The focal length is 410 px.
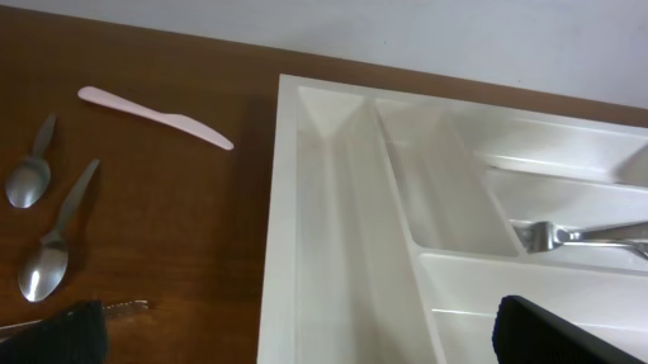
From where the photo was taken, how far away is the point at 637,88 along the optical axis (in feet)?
2.17

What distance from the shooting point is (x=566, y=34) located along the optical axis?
60.2 cm

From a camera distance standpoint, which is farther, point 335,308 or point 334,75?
point 334,75

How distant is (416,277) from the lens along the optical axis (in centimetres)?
24.7

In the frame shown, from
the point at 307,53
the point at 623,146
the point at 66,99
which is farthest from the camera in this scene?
the point at 307,53

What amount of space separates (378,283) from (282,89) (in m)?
0.20

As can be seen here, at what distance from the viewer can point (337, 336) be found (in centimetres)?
26.7

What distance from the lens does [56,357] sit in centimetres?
7.5

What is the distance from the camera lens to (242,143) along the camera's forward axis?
0.40 m

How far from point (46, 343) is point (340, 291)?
237 mm

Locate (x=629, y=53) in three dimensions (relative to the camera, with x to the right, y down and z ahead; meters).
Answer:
(0.454, -0.191, 0.626)

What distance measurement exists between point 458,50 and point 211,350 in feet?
1.76

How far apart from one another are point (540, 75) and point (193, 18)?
522mm

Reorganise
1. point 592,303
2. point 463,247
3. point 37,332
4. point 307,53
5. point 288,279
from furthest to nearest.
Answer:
point 307,53 > point 463,247 > point 592,303 > point 288,279 > point 37,332

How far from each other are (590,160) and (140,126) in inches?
19.56

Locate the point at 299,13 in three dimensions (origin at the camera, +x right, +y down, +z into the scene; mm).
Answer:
(-34, -233, 562)

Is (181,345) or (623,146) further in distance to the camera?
(623,146)

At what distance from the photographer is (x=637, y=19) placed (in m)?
0.60

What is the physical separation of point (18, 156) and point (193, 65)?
9.15 inches

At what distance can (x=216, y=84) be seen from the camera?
1.564 ft

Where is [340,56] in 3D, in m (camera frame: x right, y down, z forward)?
(0.024, -0.185, 0.605)

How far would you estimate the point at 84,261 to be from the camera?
0.880ft
